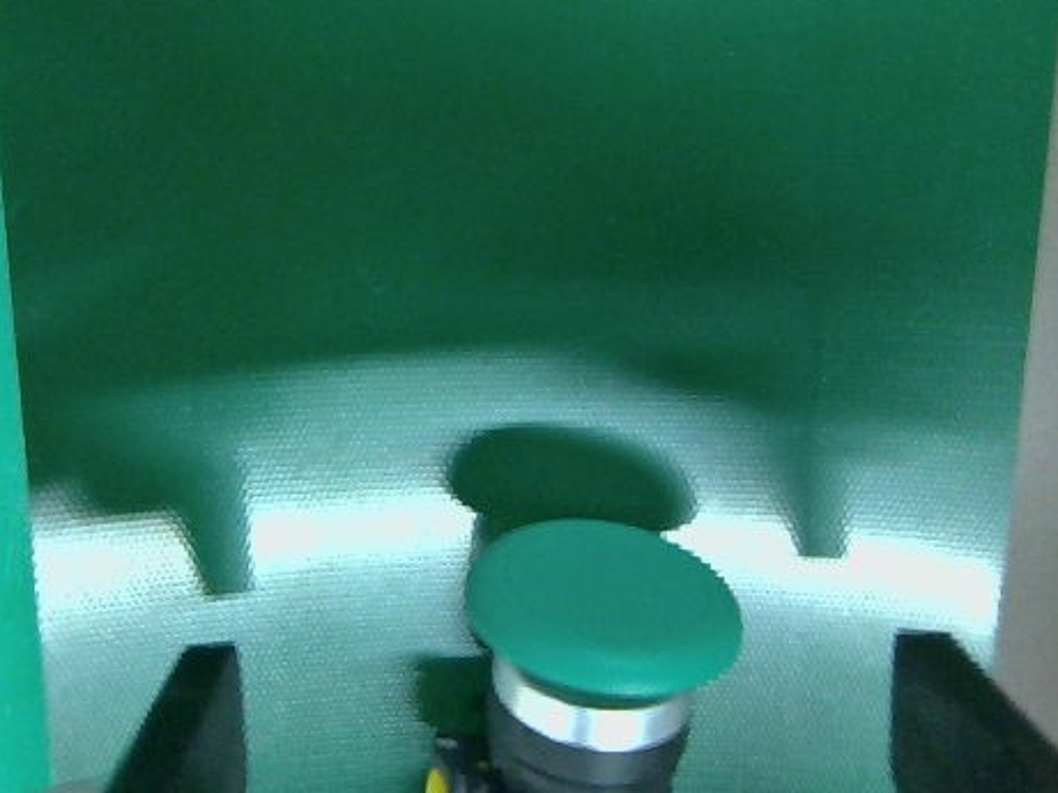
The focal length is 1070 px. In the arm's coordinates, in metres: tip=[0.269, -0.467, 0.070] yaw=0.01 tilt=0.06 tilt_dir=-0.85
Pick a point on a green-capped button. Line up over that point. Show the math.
Green-capped button: at (601, 610)
Going straight down, the gripper lands at: (559, 663)
Error right in the picture ≈ 0.005 m
Error up in the picture ≈ 0.014 m
Picture right, in the arm's axes = (cos(yaw), sin(yaw)) = (cos(0.01), sin(0.01)) = (1.000, 0.010)
Picture up, in the arm's axes = (-sin(yaw), cos(yaw)) = (-0.010, 1.000)
Move = error right * picture right + error up * picture up = 0.005 * (1.000, 0.010) + 0.014 * (-0.010, 1.000) = (0.005, 0.014) m
Goal = tip + move = (0.269, -0.467) + (0.005, 0.014) = (0.274, -0.453) m
Distance to move = sqrt(0.005^2 + 0.014^2) = 0.015 m
Already lined up (within 0.02 m)? 0.015 < 0.02, so yes
